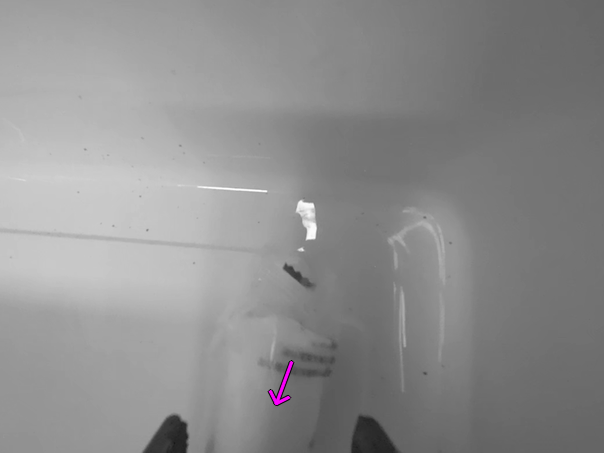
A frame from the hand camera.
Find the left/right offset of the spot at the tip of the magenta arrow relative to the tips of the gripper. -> right 0.4 centimetres
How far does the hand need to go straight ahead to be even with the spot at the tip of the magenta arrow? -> 0.8 centimetres
